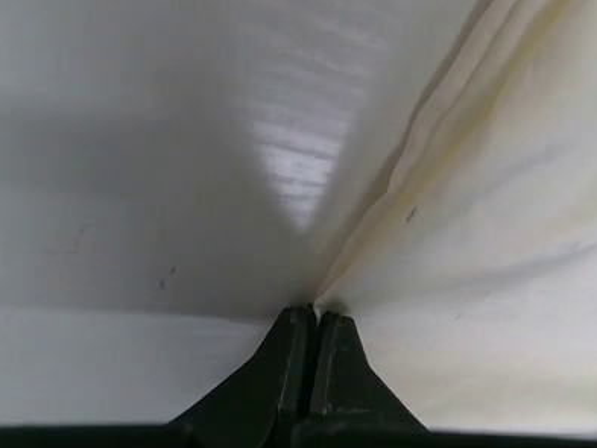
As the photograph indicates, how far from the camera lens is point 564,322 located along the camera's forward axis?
19.0 cm

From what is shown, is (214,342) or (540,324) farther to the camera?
(540,324)

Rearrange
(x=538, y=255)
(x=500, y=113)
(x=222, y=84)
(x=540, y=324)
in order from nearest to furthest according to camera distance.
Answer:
(x=222, y=84)
(x=500, y=113)
(x=538, y=255)
(x=540, y=324)

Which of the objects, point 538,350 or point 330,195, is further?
point 538,350

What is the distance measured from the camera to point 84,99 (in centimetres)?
9.9

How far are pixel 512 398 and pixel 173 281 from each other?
0.465 feet

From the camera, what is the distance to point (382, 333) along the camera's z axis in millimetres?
161

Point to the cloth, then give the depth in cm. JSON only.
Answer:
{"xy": [582, 224], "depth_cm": 15.7}

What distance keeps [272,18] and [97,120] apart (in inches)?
1.31

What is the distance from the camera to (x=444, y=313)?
16.4 centimetres

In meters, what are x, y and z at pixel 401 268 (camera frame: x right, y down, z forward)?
(0.025, 0.011, 0.143)

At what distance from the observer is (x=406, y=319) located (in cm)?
16.0

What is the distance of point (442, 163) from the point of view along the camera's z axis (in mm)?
129

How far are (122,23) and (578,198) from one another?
11.6 cm

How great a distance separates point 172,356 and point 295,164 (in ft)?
0.188

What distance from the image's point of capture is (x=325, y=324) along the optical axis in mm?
133

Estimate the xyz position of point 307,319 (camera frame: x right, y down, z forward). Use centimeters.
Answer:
(0.2, 2.2, 13.5)

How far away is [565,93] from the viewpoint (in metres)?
0.128
